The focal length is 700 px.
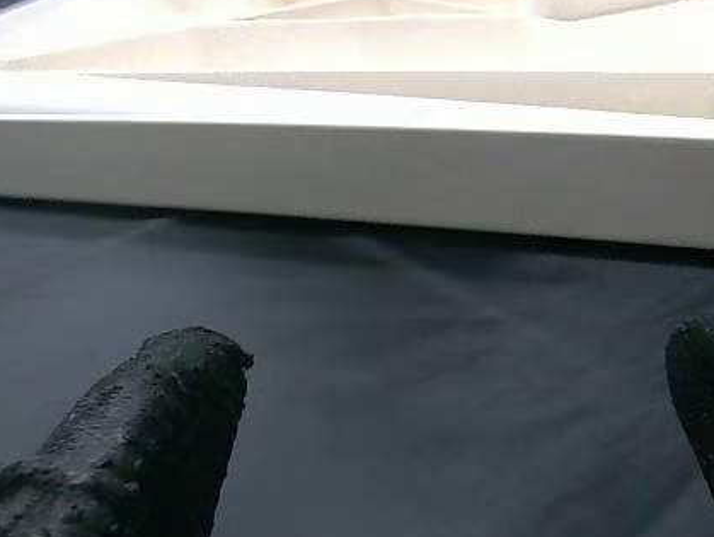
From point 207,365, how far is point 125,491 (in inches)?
0.90

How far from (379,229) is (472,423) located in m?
0.08

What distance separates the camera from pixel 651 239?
18.3 centimetres

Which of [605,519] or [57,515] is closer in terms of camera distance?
[57,515]

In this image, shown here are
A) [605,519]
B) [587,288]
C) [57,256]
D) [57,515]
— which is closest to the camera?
[57,515]

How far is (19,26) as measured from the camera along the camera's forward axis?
1.186 ft

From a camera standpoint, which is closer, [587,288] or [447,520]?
[447,520]

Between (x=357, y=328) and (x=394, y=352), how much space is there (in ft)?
0.05

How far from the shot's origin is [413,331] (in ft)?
0.57

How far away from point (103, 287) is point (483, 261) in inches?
4.44

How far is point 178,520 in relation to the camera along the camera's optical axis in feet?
0.24

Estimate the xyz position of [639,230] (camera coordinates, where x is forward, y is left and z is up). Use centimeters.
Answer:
(18.3, -7.8, 1.0)

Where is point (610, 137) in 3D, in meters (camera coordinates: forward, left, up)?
(0.173, -0.066, 0.034)

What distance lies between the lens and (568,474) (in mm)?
135

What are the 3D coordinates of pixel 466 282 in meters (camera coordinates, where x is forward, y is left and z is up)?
(0.186, -0.030, -0.004)

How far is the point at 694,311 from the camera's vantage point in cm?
15.9

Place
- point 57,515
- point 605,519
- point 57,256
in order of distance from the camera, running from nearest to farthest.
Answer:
point 57,515, point 605,519, point 57,256

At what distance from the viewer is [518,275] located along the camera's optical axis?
0.18m

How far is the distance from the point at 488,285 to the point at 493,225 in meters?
0.03

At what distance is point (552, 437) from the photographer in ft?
0.47

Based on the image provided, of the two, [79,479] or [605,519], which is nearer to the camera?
[79,479]

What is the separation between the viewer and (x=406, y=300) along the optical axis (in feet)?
0.60

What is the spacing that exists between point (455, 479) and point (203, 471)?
0.234 feet
